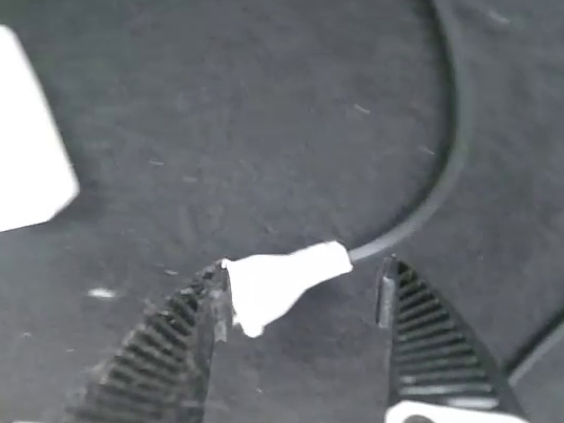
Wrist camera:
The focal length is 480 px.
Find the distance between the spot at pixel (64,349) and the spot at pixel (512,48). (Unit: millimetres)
Taking depth into account, the spot at pixel (64,349) and the spot at pixel (512,48) are 168 millimetres apart.

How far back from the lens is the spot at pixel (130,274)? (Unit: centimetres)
The camera is separated from the spot at pixel (130,274) by 15.4 centimetres.

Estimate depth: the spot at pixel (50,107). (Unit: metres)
From where the picture was taken, the spot at pixel (50,107) is about 0.130 metres away.

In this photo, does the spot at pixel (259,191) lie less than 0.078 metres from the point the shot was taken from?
no

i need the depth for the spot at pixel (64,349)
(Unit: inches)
The range from the camera to the spot at pixel (64,349) is 6.5 inches.

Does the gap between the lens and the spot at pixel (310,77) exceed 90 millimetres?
yes

